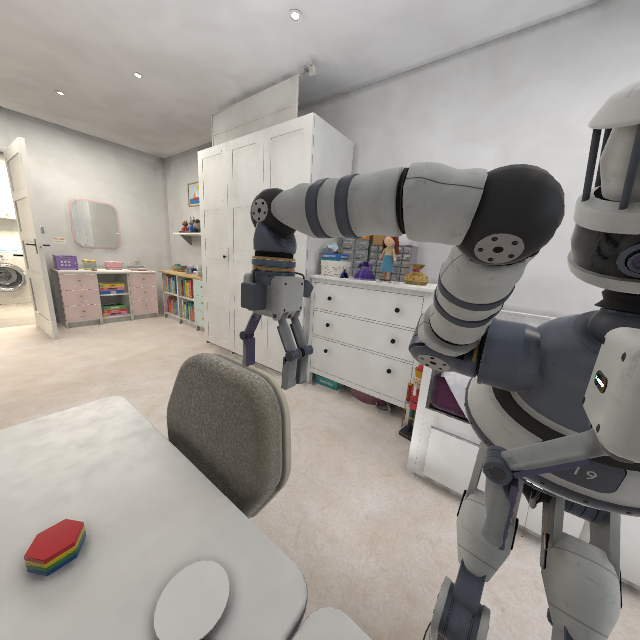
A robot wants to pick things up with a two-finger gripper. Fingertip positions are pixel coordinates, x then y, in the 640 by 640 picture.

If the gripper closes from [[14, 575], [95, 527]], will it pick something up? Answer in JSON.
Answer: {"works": true}

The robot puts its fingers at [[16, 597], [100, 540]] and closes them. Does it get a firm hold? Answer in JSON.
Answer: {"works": false, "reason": "slips"}

